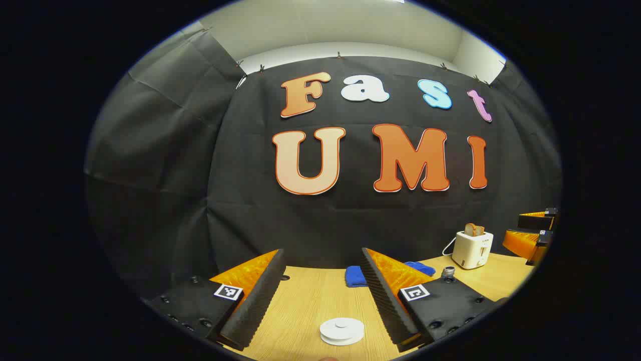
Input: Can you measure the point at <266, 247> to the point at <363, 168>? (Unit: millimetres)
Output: 579
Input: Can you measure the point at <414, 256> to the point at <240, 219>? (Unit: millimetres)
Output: 822
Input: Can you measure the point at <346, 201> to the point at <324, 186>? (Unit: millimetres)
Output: 114
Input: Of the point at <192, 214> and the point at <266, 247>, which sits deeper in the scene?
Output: point at <266, 247>
